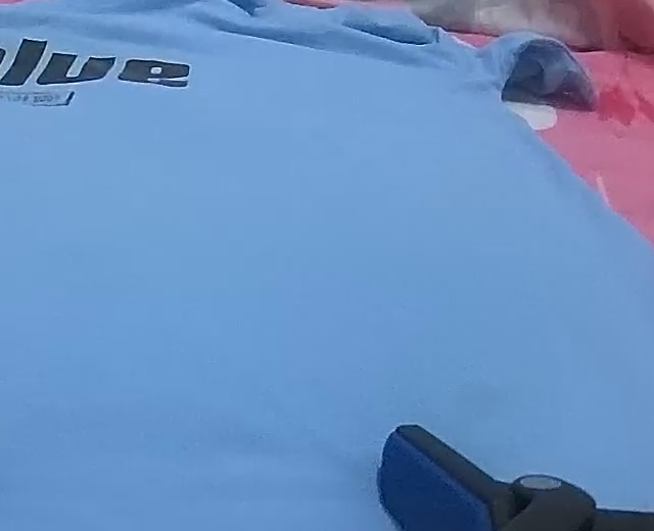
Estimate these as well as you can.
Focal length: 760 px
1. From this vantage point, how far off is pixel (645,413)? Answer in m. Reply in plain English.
Estimated at 0.169m.
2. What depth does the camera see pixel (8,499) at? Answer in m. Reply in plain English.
It's 0.125m away.
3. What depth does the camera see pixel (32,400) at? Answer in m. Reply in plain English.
The camera is 0.150m from pixel (32,400).
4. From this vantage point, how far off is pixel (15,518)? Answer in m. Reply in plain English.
Pixel (15,518) sits about 0.122m away.
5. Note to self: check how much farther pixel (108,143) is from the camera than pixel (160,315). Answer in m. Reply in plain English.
Looks like 0.099m.
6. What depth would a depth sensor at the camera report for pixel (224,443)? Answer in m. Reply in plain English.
Somewhere near 0.149m.
